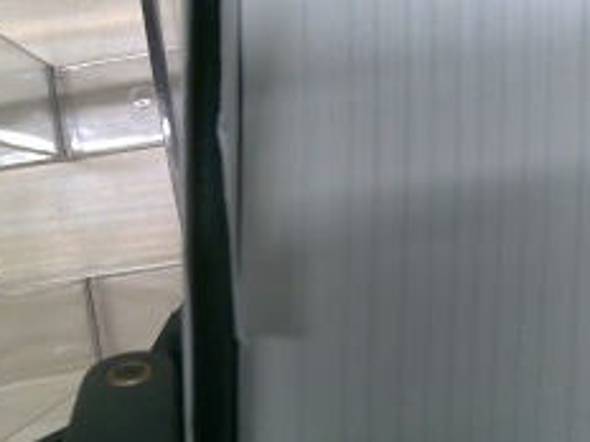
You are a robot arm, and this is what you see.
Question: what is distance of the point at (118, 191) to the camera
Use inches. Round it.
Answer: Approx. 10 inches.

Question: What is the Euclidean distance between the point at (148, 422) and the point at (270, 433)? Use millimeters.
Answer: Approx. 18 millimeters.

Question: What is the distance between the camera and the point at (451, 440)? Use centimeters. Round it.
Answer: Approx. 6 centimeters.

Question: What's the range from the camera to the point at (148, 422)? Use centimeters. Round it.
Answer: Approx. 7 centimeters.

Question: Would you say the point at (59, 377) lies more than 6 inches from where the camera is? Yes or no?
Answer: Yes.

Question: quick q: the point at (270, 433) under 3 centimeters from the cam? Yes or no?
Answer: No.

